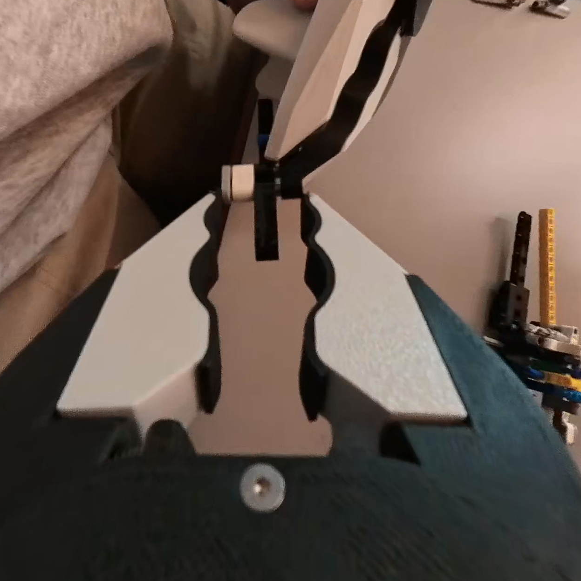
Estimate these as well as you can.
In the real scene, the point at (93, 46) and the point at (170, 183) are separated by 5.9 inches, point to point.
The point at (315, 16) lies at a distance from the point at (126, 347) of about 5.0 inches.
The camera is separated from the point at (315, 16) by 4.8 inches.
